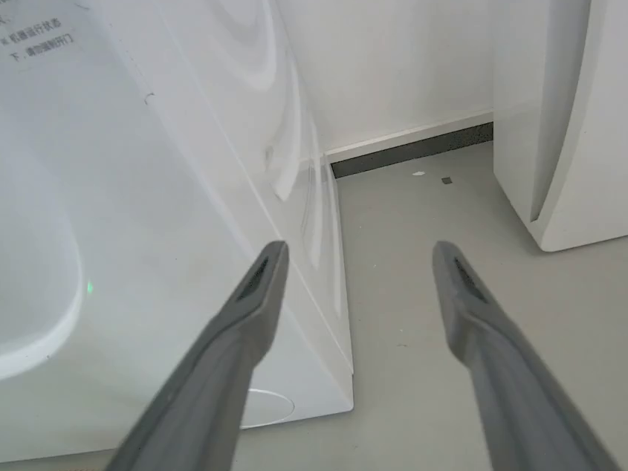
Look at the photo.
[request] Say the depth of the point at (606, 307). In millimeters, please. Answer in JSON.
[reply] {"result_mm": 430}
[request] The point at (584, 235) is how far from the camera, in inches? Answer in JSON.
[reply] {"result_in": 18.5}
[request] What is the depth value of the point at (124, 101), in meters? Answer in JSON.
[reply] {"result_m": 0.173}
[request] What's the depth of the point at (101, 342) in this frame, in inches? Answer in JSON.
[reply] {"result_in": 12.2}
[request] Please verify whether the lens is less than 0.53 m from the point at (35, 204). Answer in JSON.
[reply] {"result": true}
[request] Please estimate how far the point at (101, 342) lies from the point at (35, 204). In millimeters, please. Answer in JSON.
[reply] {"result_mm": 126}
